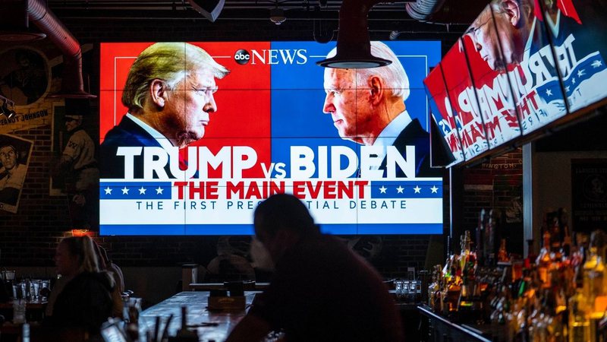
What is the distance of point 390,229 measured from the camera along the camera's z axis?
11242 millimetres

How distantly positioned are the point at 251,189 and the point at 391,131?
6.32ft

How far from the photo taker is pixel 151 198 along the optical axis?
1128 centimetres

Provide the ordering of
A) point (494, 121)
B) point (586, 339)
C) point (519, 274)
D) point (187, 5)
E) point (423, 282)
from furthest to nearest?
1. point (187, 5)
2. point (423, 282)
3. point (494, 121)
4. point (519, 274)
5. point (586, 339)

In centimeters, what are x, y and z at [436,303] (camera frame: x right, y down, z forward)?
(89, 89, 598)

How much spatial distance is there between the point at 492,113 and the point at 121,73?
6.97 meters

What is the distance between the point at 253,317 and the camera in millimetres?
2885

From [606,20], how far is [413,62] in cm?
807

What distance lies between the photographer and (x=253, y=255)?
3.64 metres

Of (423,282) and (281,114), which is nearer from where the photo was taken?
(423,282)

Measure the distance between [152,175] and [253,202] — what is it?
1.34 m

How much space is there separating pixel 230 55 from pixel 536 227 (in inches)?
254

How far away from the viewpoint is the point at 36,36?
6930 millimetres

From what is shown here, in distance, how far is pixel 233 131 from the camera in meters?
11.4

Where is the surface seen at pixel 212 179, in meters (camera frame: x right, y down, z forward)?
(-1.16, 0.11, 11.31)

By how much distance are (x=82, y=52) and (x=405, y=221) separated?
4.73 m

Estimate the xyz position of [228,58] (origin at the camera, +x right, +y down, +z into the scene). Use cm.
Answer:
(-97, -144, 1147)

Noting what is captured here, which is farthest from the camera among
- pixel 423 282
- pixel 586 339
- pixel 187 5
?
pixel 187 5

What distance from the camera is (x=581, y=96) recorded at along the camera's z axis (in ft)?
12.2

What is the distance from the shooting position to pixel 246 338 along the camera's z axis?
2.84 m

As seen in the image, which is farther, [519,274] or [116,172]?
[116,172]

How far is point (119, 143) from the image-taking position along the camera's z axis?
11.4m

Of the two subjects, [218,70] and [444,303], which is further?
[218,70]
